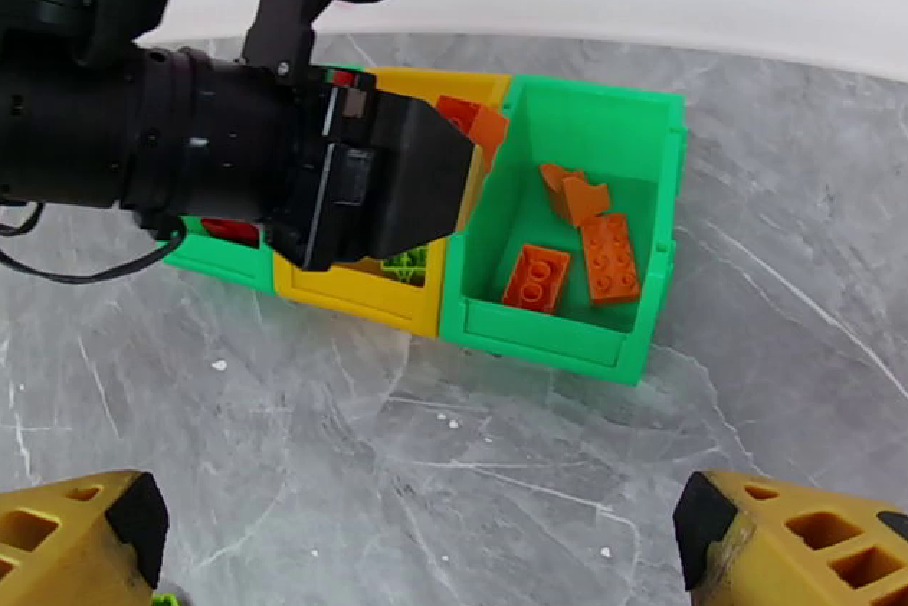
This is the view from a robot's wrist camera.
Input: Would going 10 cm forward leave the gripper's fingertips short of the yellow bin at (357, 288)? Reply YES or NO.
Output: YES
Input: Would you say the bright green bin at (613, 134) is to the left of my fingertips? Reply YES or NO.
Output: NO
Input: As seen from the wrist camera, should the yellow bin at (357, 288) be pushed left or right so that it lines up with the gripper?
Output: right
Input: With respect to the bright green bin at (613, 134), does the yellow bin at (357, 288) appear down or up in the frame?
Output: down
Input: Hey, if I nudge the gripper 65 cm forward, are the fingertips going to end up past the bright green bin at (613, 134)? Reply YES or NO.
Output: YES
